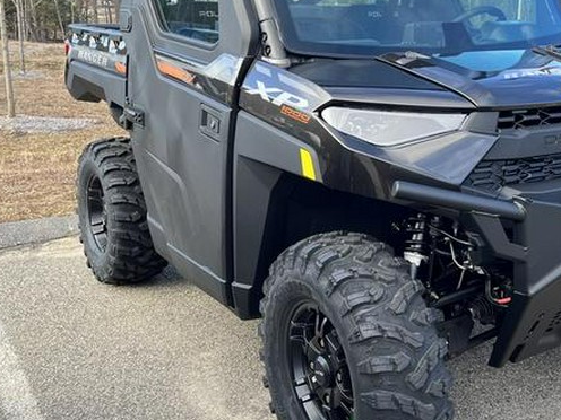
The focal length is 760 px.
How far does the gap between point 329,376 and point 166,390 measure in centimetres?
107

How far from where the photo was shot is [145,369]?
368 cm

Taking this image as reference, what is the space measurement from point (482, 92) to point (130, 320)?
2555 millimetres

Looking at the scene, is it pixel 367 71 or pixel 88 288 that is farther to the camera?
pixel 88 288

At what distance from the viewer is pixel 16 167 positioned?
316 inches

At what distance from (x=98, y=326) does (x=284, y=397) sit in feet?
5.37

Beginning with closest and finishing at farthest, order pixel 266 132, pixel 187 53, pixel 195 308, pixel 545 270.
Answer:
pixel 545 270 < pixel 266 132 < pixel 187 53 < pixel 195 308

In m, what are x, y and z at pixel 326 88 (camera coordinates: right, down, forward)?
(0.15, -0.40, 2.47)

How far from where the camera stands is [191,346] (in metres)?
3.88

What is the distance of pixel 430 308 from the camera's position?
2.46 m

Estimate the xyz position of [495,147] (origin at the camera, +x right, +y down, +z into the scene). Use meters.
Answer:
(0.67, -0.20, 2.32)

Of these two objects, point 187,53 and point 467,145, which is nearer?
point 467,145

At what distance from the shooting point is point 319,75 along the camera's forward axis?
8.38ft

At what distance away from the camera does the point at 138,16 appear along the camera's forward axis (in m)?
3.63

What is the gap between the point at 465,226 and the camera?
7.56 ft

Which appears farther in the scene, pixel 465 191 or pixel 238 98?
pixel 238 98

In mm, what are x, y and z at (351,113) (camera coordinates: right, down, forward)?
(227, -311, 2424)

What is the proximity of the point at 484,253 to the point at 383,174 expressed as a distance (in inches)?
16.3

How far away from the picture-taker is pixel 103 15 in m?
38.3

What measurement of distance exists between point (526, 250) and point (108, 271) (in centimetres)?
289

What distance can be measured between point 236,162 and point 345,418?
1.00 m

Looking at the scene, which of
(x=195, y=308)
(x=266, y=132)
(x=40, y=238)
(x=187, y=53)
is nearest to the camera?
(x=266, y=132)

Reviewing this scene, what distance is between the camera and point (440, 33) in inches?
115
